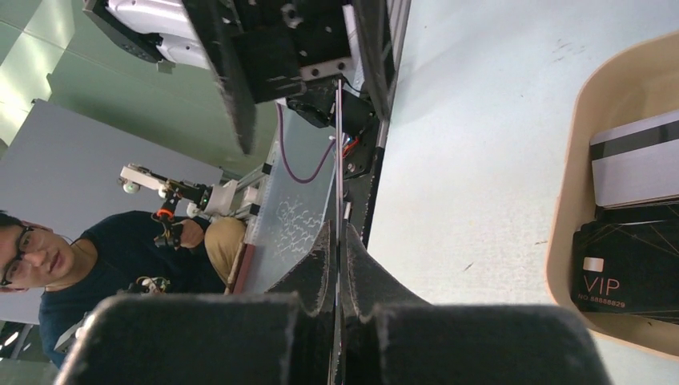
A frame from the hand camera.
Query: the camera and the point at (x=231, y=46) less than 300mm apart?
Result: yes
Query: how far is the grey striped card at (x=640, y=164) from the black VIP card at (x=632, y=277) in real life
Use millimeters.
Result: 72mm
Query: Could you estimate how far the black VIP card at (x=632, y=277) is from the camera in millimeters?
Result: 202mm
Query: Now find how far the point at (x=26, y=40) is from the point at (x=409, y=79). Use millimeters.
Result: 1893mm
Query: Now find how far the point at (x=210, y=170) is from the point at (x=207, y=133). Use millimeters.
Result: 311mm
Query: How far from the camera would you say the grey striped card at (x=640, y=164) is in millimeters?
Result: 218mm
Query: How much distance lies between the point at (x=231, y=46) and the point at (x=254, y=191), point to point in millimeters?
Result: 842mm
